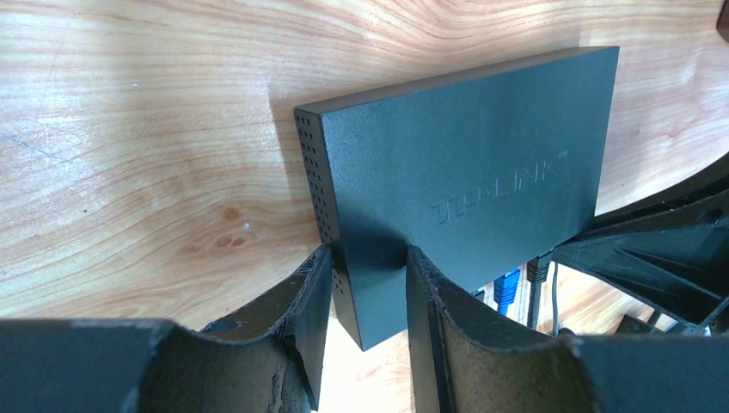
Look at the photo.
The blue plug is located 12 centimetres from the end effector's fingertips.
